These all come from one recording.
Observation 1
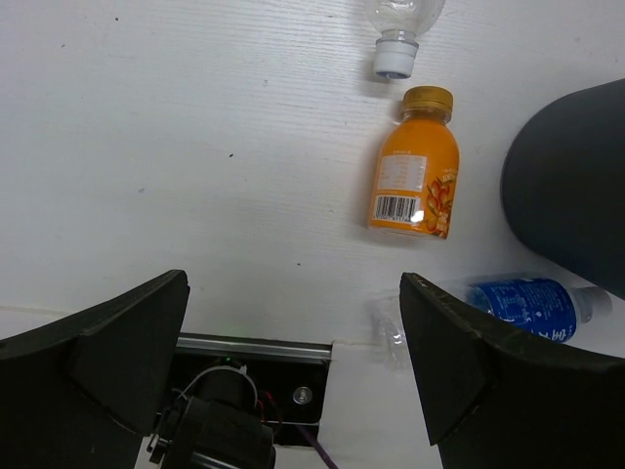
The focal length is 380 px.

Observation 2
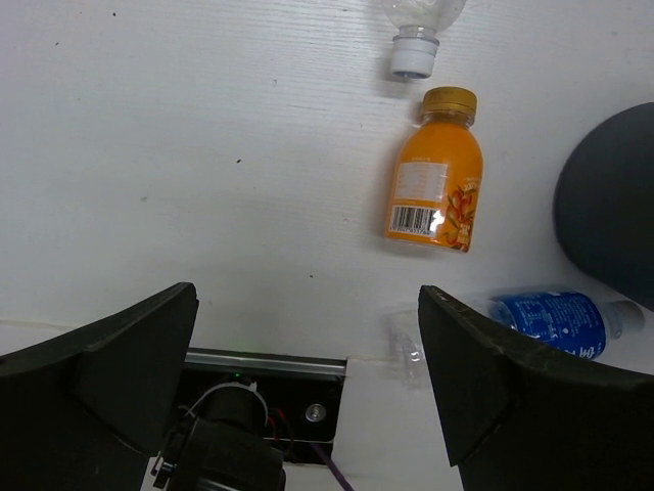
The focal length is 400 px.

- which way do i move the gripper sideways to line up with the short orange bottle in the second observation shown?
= right
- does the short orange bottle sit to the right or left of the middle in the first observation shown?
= right
